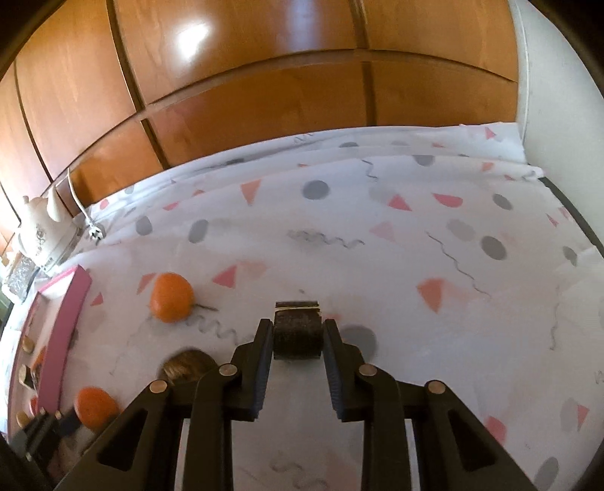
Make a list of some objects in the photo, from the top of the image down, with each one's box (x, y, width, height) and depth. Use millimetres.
orange fruit: [149, 272, 46, 51]; 151 mm
brown round object: [158, 349, 60, 35]; 117 mm

